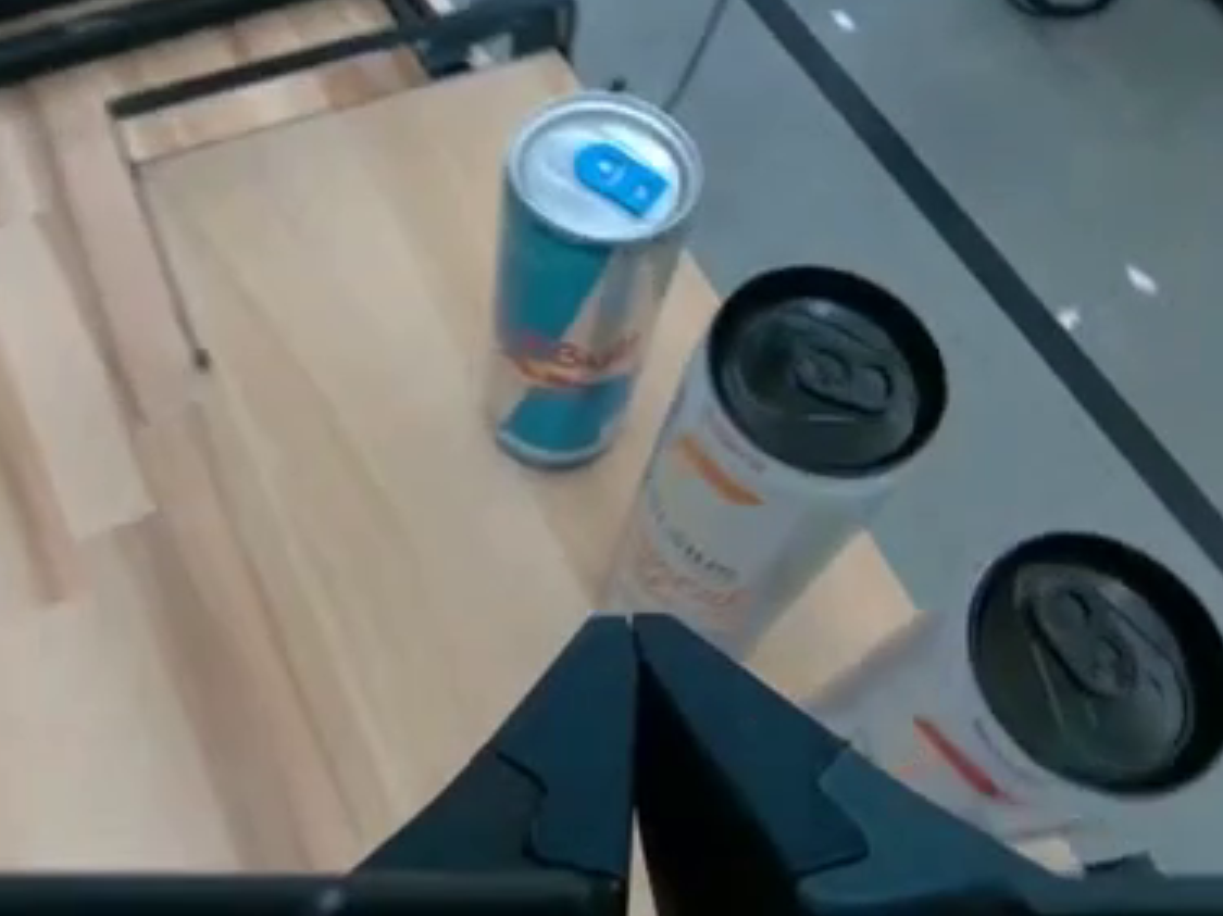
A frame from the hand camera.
Q: To narrow the gap between the white can near 813,389 and the blue-and-silver can near 601,161 by nudging only the blue-and-silver can near 601,161, which side of the blue-and-silver can near 601,161 do you touch, right or left, in the camera's view?
A: Left.
Q: In a top-to-bottom list of what's in the photo, would the blue-and-silver can near 601,161 be placed ahead of the white can near 813,389?
A: Yes.
